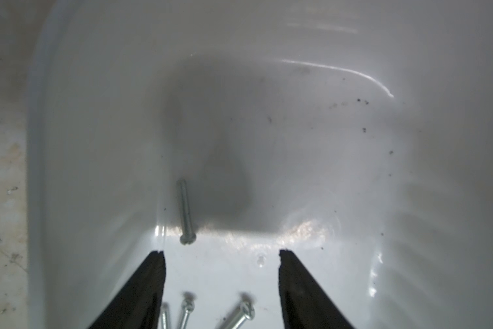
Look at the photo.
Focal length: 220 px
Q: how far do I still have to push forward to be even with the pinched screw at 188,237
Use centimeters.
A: 2.7 cm.
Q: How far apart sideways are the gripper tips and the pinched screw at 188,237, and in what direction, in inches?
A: About 0.9 in left.
